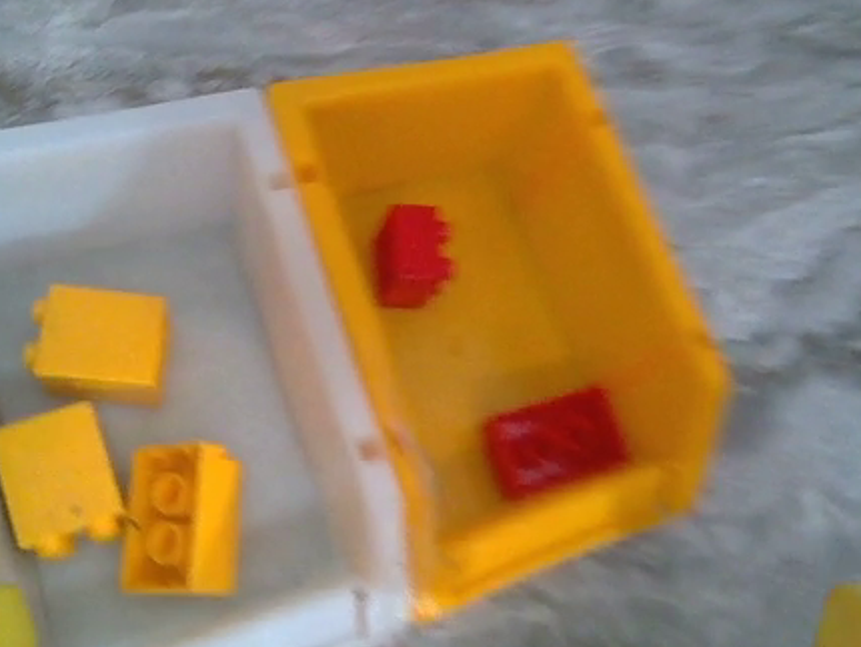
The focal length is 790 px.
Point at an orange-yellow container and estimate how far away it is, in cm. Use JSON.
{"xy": [569, 297], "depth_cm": 32.7}
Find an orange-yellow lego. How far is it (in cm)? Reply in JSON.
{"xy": [183, 533], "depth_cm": 25.3}
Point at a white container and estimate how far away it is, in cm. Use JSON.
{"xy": [169, 201], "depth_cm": 28.6}
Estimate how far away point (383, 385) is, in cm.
23.3
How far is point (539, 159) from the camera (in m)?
0.318
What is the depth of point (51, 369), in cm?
25.6
